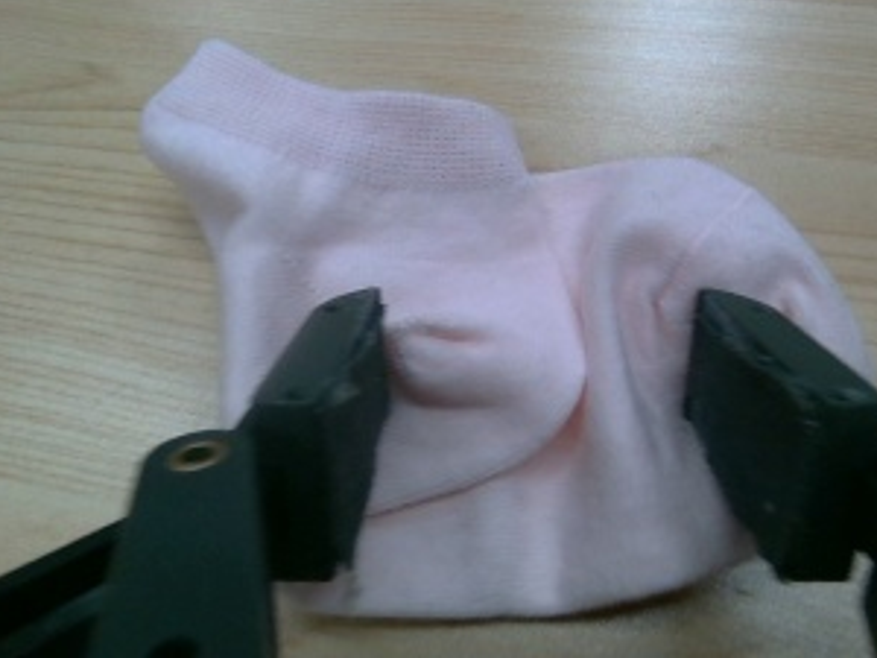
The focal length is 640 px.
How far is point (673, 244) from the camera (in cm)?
9.6
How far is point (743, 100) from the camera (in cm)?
14.6
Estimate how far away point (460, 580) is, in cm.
8.2
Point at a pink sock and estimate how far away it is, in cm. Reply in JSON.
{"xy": [545, 510], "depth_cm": 8.6}
